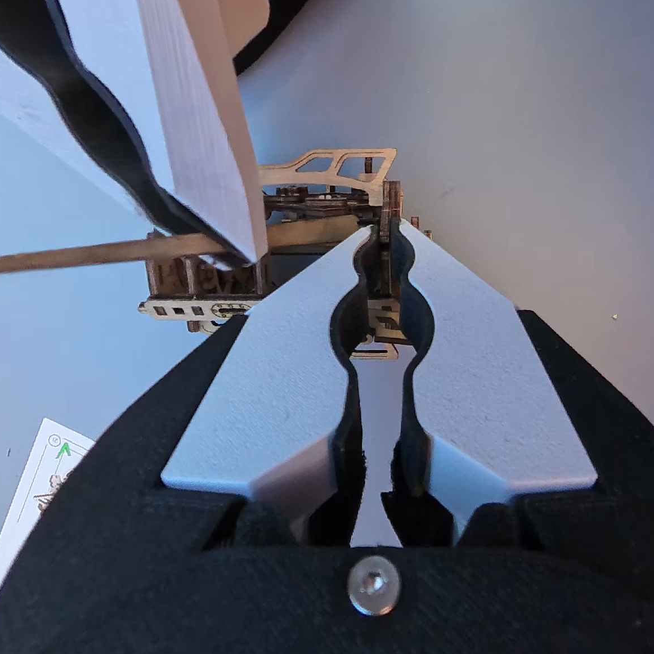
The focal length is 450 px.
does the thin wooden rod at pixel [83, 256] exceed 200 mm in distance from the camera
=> Nope.
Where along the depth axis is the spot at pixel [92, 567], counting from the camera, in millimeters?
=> 64
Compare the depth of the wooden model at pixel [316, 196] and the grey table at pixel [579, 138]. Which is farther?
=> grey table
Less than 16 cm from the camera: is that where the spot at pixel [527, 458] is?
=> Yep.
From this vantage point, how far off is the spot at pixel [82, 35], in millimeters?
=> 79
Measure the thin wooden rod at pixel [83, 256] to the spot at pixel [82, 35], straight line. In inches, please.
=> 2.4
